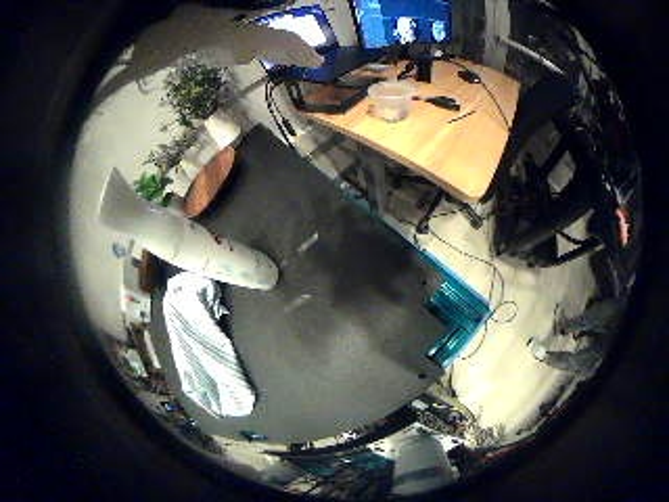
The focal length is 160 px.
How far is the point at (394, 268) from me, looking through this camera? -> 0.205 meters
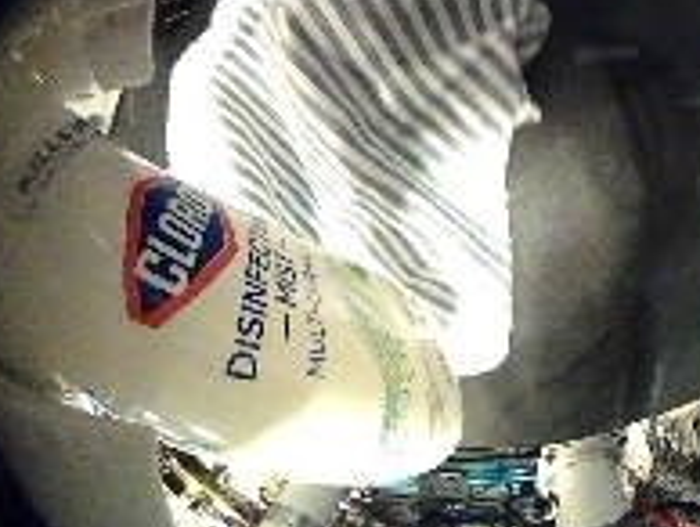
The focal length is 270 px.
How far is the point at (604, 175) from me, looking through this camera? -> 0.114 meters
